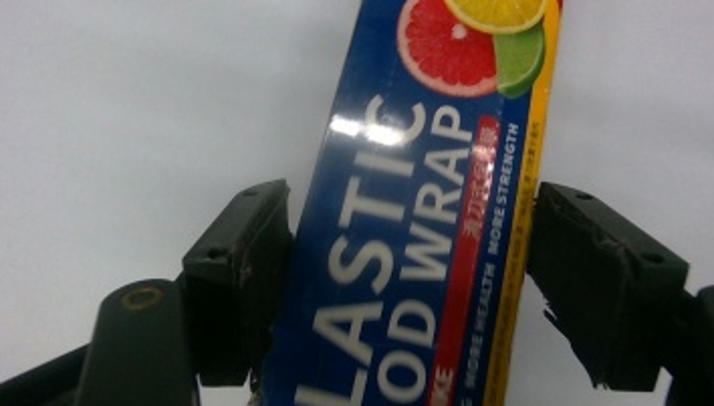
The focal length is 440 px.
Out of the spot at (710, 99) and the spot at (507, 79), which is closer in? the spot at (507, 79)
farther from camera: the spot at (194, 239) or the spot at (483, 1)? the spot at (194, 239)
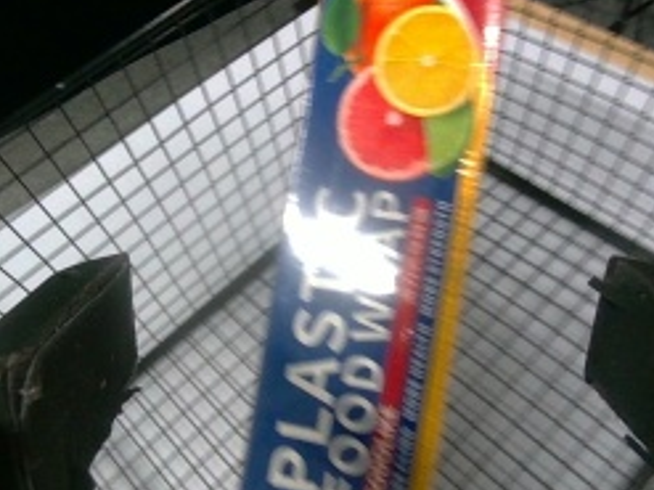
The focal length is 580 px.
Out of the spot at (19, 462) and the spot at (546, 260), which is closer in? the spot at (19, 462)
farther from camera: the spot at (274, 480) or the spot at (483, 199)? the spot at (483, 199)
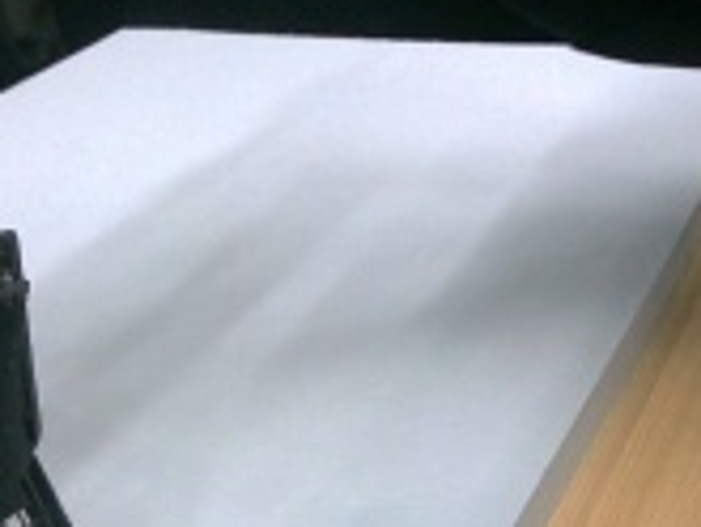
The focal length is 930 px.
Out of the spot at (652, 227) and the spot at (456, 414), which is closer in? the spot at (456, 414)
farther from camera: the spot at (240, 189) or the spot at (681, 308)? the spot at (240, 189)
